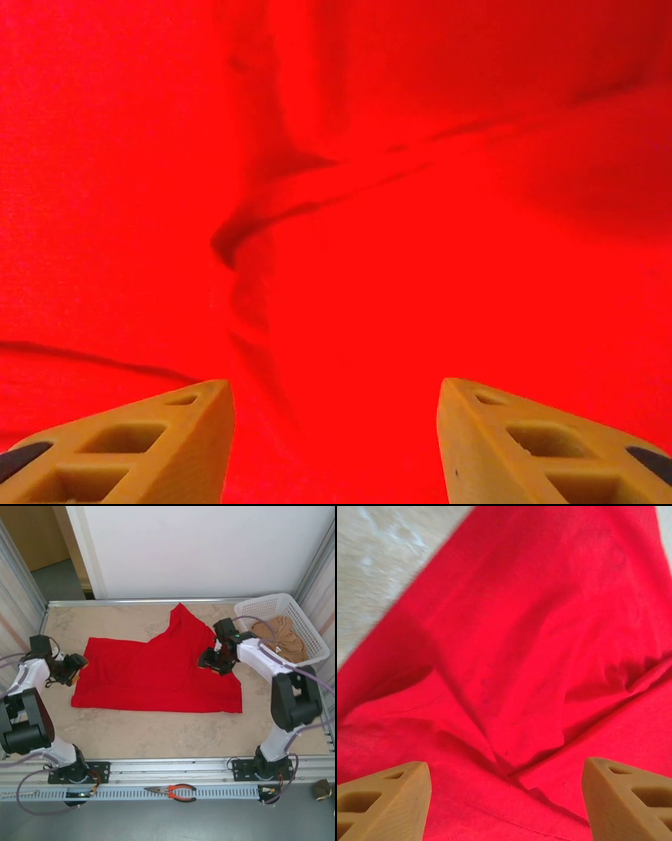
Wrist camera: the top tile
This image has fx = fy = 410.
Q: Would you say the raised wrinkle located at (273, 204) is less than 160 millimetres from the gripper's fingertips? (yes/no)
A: Yes.
